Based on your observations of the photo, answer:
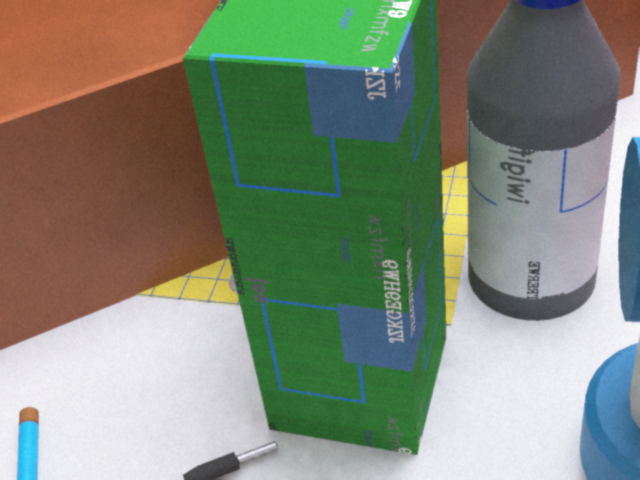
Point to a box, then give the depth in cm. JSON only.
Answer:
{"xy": [331, 206], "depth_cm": 32.8}

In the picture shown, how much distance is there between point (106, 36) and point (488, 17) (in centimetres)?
30.2

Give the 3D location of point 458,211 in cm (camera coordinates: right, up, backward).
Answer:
(7.3, 1.5, -52.0)

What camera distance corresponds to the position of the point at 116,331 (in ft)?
1.586

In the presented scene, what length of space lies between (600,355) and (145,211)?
22.0cm

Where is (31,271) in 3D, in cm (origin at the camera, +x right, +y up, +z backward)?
(-13.4, -1.5, -46.3)

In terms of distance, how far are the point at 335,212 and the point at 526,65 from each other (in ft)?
0.347

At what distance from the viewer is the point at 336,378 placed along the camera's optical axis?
0.391 metres

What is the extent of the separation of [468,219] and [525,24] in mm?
108

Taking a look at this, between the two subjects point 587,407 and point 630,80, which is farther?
point 630,80

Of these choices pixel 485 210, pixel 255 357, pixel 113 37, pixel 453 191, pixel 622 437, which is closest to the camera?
pixel 622 437

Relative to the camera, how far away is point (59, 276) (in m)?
0.472

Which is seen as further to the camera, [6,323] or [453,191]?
[453,191]

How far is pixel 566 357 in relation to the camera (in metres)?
0.443

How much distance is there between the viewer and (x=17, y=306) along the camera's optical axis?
471 mm

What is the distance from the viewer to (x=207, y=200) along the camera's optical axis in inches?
19.06

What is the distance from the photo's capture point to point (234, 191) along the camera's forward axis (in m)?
0.335

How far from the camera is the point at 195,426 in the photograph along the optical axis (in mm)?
436
